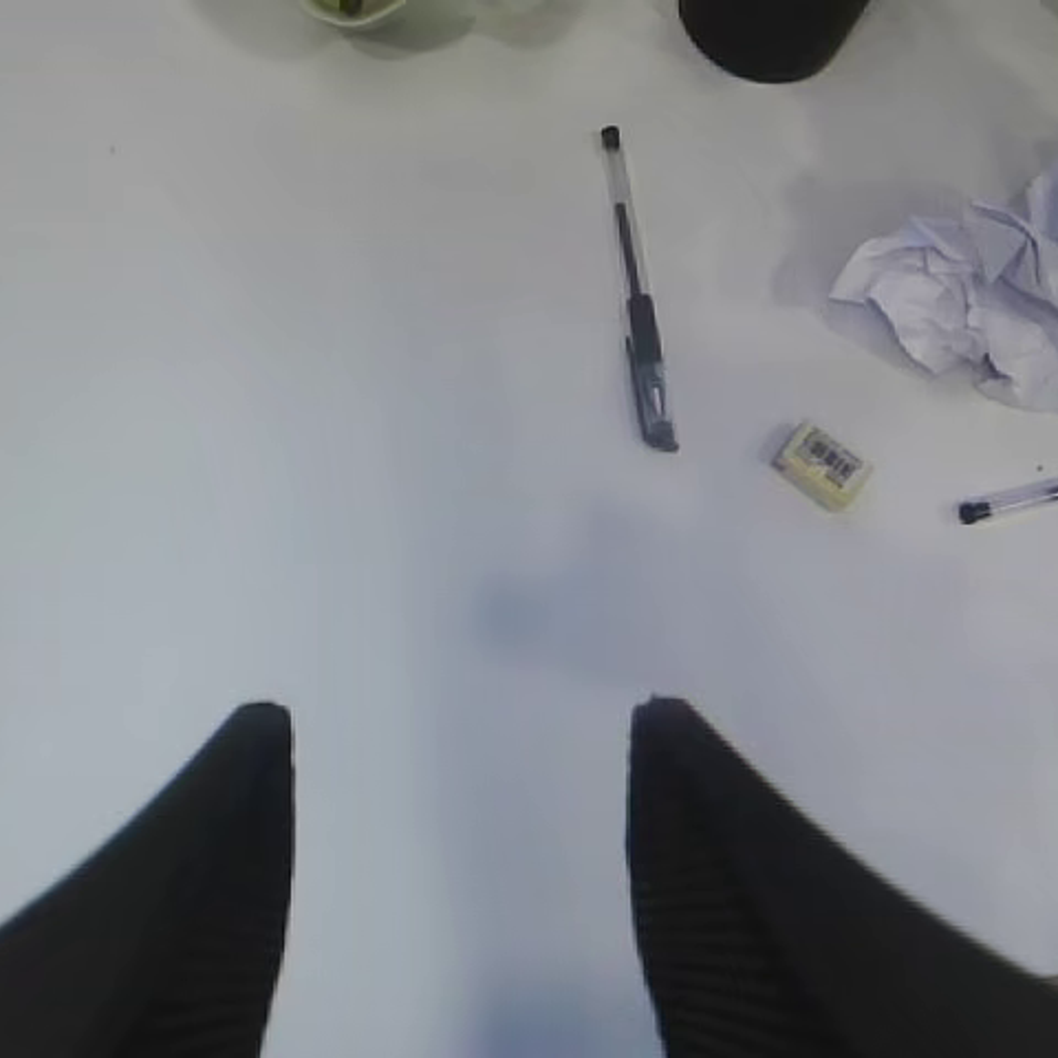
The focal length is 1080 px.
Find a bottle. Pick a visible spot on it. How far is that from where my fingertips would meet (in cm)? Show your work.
Where the fingertips would meet: at (461, 778), depth ≈ 12.0 cm
Bottle: at (772, 42), depth ≈ 47.6 cm
Forward = object depth - fingertip depth = 47.6 - 12.0 = 35.6 cm
Right of the fingertips ≈ 14.2 cm
Down from the fingertips ≈ -22.8 cm
Distance = sqrt(forward^2 + right^2 + down^2) = sqrt(35.6^2 + 14.2^2 + (-22.8)^2) = 44.6 cm
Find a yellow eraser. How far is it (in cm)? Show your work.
Position in the image: (829, 474)
Edge pixels: (787, 444), (858, 493)
Apparent size = sqrt((858 - 787)^2 + (493 - 444)^2) = 86 px
Real size ≈ 3.2 cm
Depth = focal length * real size / apparent size = 1080 * 3.2 / 86 = 40.2 cm
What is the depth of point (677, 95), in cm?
48.6
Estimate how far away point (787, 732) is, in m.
0.397
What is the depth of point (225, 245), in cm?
43.4
